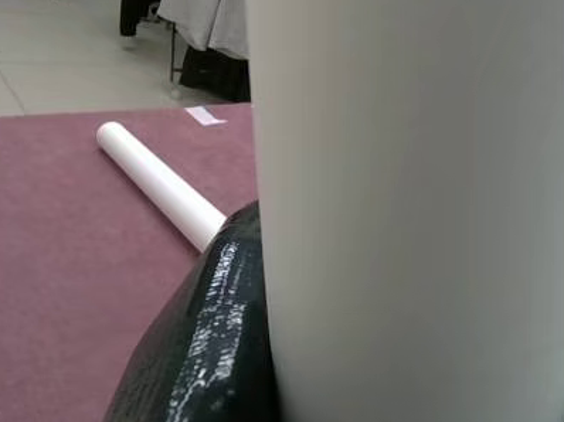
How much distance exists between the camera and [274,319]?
62 millimetres

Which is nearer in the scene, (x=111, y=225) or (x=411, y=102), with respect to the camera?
(x=411, y=102)

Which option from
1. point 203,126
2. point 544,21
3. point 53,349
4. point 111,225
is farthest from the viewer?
point 203,126

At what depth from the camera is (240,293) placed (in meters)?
0.06

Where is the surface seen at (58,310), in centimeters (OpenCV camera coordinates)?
(-13.3, 5.9, 37.0)

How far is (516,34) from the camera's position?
0.147 ft

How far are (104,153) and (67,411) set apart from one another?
0.27 metres

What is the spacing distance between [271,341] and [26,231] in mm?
402

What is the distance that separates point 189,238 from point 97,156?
0.14 meters

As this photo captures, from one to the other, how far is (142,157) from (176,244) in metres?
0.10

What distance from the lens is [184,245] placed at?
446 millimetres

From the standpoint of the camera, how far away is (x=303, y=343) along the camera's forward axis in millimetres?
59

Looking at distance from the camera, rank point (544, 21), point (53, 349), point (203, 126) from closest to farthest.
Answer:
point (544, 21) < point (53, 349) < point (203, 126)

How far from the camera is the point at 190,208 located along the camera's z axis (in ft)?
1.47

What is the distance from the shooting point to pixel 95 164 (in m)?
0.51

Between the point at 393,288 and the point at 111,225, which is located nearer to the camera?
the point at 393,288

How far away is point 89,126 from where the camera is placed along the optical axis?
1.863 feet

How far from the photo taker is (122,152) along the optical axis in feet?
1.68

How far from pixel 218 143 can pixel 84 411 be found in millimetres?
350

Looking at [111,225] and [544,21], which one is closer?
[544,21]

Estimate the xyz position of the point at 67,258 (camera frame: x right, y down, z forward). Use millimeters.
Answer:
(-144, 31, 412)

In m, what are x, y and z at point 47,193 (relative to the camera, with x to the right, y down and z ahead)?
(-0.180, -0.015, 0.468)

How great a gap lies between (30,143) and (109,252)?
16.3 cm
